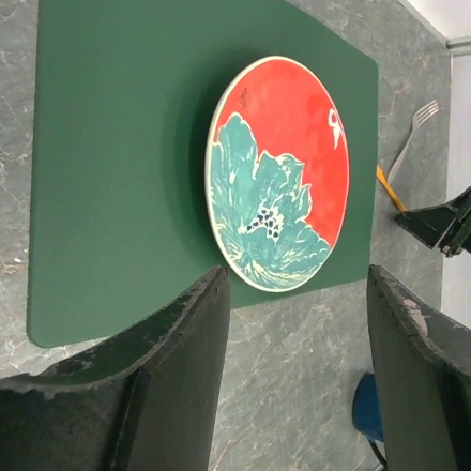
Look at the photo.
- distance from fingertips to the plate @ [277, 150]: 0.306 m
